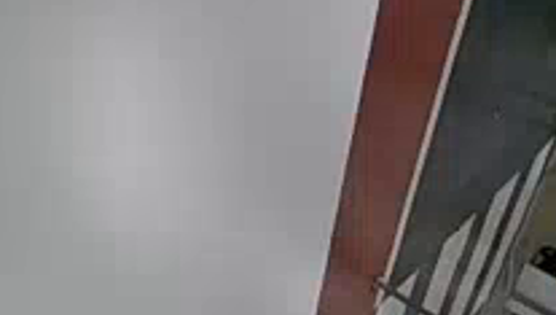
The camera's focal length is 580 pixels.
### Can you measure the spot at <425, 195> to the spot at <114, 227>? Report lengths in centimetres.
About 350 cm apart.

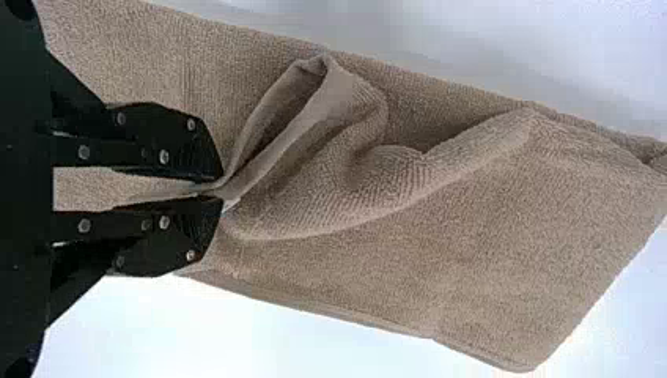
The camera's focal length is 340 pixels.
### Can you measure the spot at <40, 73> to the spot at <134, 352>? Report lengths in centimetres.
About 30 cm apart.

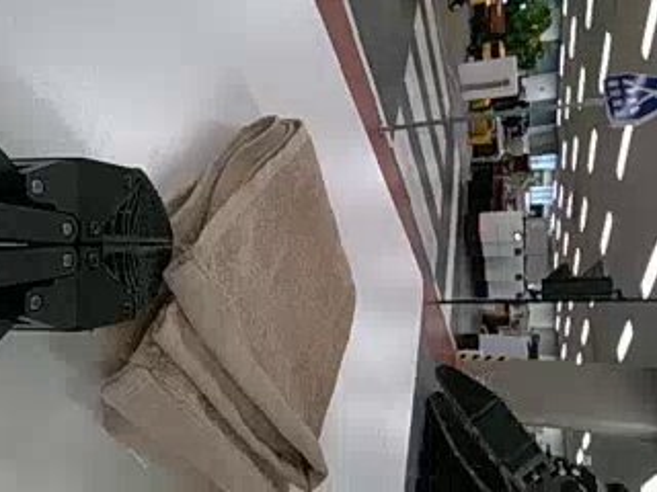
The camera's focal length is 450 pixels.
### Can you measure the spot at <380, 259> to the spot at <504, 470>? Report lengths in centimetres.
About 34 cm apart.

